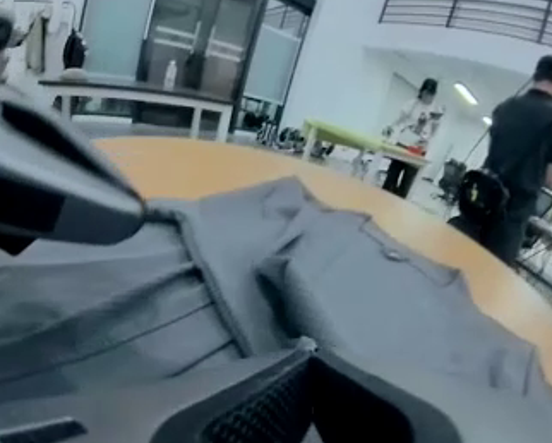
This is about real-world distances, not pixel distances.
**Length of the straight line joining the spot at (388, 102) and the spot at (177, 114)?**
My estimate is 4.67 m.

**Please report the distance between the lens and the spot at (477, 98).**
Around 4.30 m.

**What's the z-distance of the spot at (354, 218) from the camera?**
The depth is 0.41 m.

